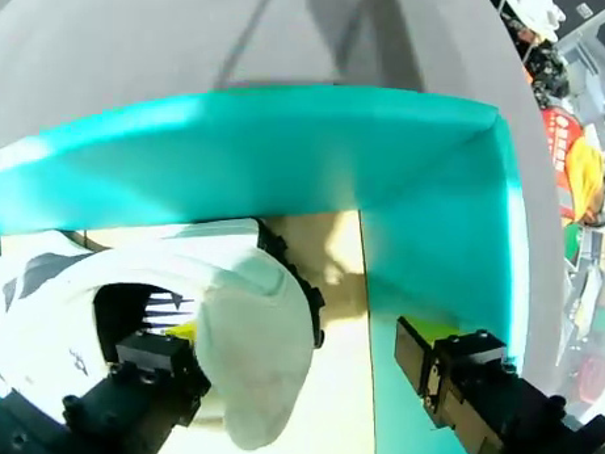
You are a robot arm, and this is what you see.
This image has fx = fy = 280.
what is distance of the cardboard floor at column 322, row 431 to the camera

183 millimeters

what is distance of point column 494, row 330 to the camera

69 millimeters

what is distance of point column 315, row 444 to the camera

181 millimeters

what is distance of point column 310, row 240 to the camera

191 millimeters

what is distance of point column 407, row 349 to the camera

91 millimeters

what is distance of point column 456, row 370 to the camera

61 millimeters

